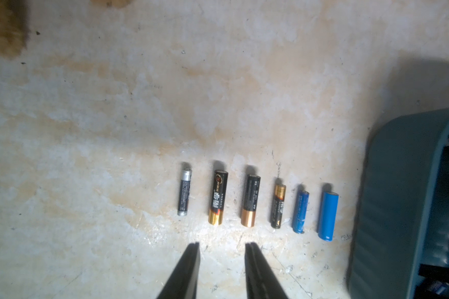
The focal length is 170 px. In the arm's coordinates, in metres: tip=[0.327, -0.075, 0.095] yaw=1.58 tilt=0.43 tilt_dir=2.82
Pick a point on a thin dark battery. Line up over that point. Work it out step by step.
Thin dark battery: at (279, 192)
Where the gripper would land: (217, 206)
Gap right in the picture ≈ 0.064 m
Gap up in the picture ≈ 0.008 m
Picture right, in the arm's axes = (cos(yaw), sin(yaw)) = (cos(1.58), sin(1.58)) = (-0.009, 1.000)
Picture up, in the arm's axes = (-sin(yaw), cos(yaw)) = (-1.000, -0.009)
Move = gap right × picture right + gap up × picture up = 0.064 × (-0.009, 1.000) + 0.008 × (-1.000, -0.009) = (-0.009, 0.064) m
New position = tip + move = (0.327, -0.075) + (-0.009, 0.064) = (0.318, -0.011) m
Distance to move = √((-0.009)² + 0.064²) = 0.065 m
Lined up already (within 0.02 m)? 0.065 ≥ 0.02, so no
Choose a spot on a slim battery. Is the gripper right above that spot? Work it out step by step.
Slim battery: at (220, 181)
Where the gripper would land: (217, 206)
Gap right in the picture ≈ 0.003 m
Gap up in the picture ≈ 0.022 m
Picture right, in the arm's axes = (cos(yaw), sin(yaw)) = (cos(1.58), sin(1.58)) = (-0.009, 1.000)
Picture up, in the arm's axes = (-sin(yaw), cos(yaw)) = (-1.000, -0.009)
Move = gap right × picture right + gap up × picture up = 0.003 × (-0.009, 1.000) + 0.022 × (-1.000, -0.009) = (-0.022, 0.003) m
New position = tip + move = (0.327, -0.075) + (-0.022, 0.003) = (0.305, -0.072) m
Distance to move = √((-0.022)² + 0.003²) = 0.022 m
Lined up (within 0.02 m)? 0.022 ≥ 0.02, so no
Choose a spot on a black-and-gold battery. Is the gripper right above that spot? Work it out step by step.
Black-and-gold battery: at (252, 186)
Where the gripper would land: (217, 206)
Gap right in the picture ≈ 0.034 m
Gap up in the picture ≈ 0.016 m
Picture right, in the arm's axes = (cos(yaw), sin(yaw)) = (cos(1.58), sin(1.58)) = (-0.009, 1.000)
Picture up, in the arm's axes = (-sin(yaw), cos(yaw)) = (-1.000, -0.009)
Move = gap right × picture right + gap up × picture up = 0.034 × (-0.009, 1.000) + 0.016 × (-1.000, -0.009) = (-0.016, 0.034) m
New position = tip + move = (0.327, -0.075) + (-0.016, 0.034) = (0.311, -0.041) m
Distance to move = √((-0.016)² + 0.034²) = 0.038 m
Lined up (within 0.02 m)? 0.038 ≥ 0.02, so no
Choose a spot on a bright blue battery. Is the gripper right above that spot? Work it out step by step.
Bright blue battery: at (330, 197)
Where the gripper would land: (217, 206)
Gap right in the picture ≈ 0.120 m
Gap up in the picture ≈ 0.001 m
Picture right, in the arm's axes = (cos(yaw), sin(yaw)) = (cos(1.58), sin(1.58)) = (-0.009, 1.000)
Picture up, in the arm's axes = (-sin(yaw), cos(yaw)) = (-1.000, -0.009)
Move = gap right × picture right + gap up × picture up = 0.120 × (-0.009, 1.000) + 0.001 × (-1.000, -0.009) = (-0.002, 0.120) m
New position = tip + move = (0.327, -0.075) + (-0.002, 0.120) = (0.325, 0.045) m
Distance to move = √((-0.002)² + 0.120²) = 0.120 m
Lined up (within 0.02 m)? 0.120 ≥ 0.02, so no
